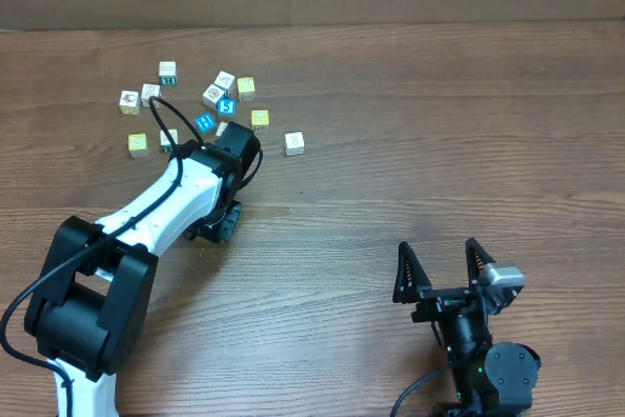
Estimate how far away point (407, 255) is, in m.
0.720
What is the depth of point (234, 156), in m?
0.665
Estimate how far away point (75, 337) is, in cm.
49.0
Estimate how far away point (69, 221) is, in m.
0.493
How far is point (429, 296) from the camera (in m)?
0.685
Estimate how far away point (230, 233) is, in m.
0.826
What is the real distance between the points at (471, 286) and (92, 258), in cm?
51.9
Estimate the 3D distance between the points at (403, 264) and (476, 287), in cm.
11.1
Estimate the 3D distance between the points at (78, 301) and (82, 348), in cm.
4.2
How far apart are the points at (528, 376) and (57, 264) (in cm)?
49.2
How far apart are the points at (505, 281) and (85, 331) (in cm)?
52.4
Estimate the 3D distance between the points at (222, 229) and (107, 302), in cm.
36.0
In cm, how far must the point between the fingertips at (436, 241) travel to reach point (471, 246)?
5.0
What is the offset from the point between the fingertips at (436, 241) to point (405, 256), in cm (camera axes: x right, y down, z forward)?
-4.7, 1.9, -1.5
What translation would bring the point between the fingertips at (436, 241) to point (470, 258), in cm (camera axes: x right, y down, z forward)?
5.0, 2.4, 0.9
